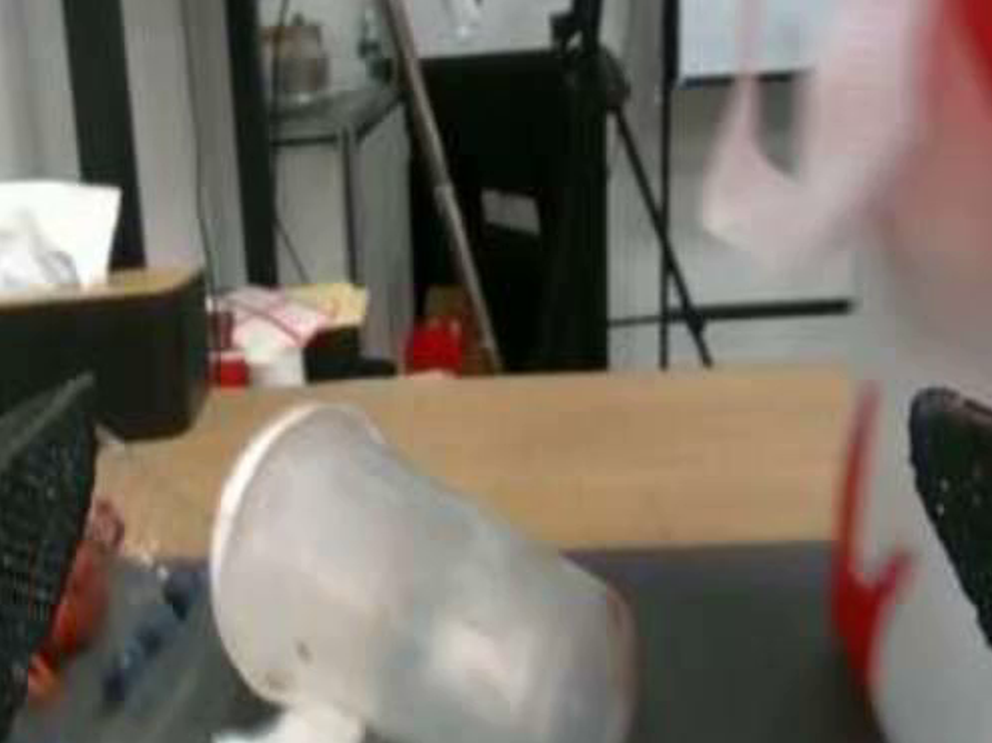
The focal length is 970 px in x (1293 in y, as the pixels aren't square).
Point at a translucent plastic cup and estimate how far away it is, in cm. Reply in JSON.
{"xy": [376, 597], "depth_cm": 32.7}
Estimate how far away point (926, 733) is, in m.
0.273
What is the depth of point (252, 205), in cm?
136.0
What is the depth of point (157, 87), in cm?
104.5
